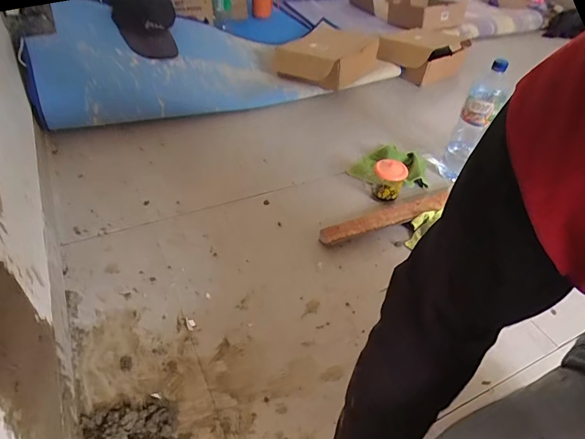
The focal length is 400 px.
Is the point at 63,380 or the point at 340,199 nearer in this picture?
the point at 63,380

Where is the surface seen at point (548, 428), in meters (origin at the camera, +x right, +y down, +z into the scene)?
(0.200, 0.164, 0.312)

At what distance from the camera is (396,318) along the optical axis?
1.270ft

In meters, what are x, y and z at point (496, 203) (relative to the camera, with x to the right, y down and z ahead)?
(0.158, -0.013, 0.308)

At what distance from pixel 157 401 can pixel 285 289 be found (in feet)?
0.980

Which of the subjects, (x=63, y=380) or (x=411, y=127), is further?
(x=411, y=127)

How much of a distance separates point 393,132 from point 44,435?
136.9cm

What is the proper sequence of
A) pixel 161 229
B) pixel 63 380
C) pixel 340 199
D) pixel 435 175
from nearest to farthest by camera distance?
1. pixel 63 380
2. pixel 161 229
3. pixel 340 199
4. pixel 435 175

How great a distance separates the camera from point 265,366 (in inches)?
26.24

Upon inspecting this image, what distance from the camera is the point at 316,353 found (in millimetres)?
694

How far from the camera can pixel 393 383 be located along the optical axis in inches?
14.80

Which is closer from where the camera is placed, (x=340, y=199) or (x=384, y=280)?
(x=384, y=280)

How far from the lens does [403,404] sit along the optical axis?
0.382m

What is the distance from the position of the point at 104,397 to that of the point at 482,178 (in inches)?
23.92

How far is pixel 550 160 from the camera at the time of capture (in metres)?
0.228

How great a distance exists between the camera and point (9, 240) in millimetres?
493

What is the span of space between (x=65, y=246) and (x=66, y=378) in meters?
0.348

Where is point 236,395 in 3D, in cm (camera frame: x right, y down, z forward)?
(-8.7, 27.7, 62.5)

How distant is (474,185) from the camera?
311 mm

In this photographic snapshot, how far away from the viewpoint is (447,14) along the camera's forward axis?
211.9 centimetres

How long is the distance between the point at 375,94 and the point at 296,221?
0.822m

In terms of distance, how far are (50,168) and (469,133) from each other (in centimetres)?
109.1

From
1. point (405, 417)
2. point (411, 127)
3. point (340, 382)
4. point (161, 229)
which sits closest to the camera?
point (405, 417)
